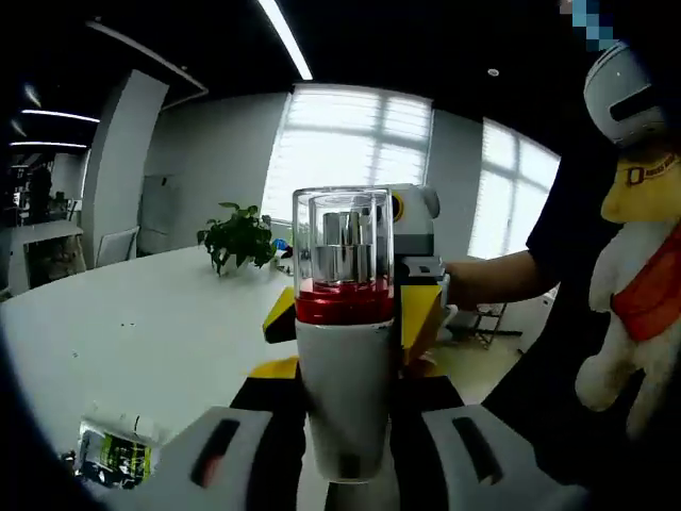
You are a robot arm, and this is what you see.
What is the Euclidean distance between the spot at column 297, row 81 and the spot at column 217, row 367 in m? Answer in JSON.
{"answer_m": 3.10}

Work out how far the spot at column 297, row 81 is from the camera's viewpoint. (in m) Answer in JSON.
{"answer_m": 2.22}

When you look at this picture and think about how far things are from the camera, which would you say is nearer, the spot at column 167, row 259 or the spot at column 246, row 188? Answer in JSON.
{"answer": "spot at column 167, row 259"}

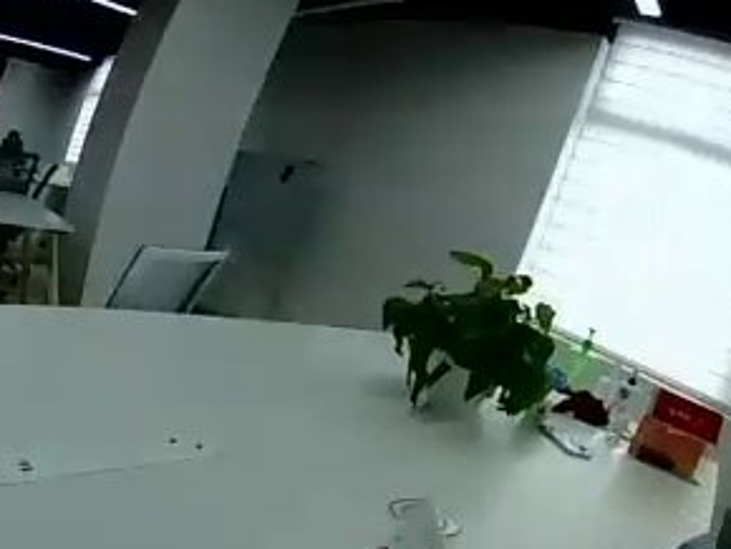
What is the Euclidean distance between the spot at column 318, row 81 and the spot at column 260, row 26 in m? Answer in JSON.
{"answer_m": 0.87}

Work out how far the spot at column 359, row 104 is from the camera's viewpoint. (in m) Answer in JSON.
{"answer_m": 3.45}

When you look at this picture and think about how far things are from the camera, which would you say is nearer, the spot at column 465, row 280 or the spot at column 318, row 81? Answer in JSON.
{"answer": "spot at column 465, row 280"}

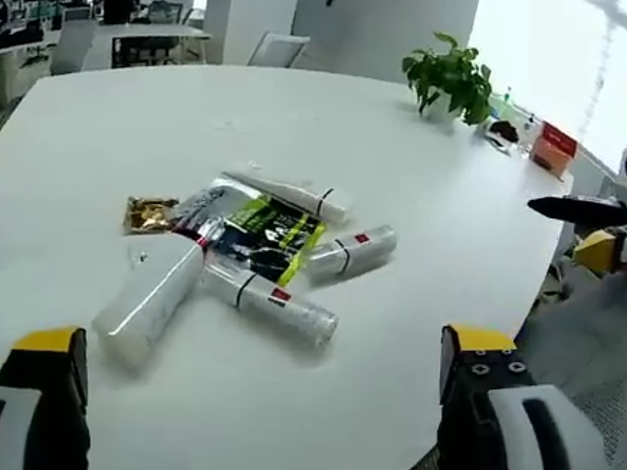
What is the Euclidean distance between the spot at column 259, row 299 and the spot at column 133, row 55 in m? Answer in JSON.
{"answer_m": 3.77}

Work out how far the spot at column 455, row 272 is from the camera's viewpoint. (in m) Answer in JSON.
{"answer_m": 0.38}

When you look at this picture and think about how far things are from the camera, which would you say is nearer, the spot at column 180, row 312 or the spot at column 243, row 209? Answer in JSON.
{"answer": "spot at column 180, row 312"}

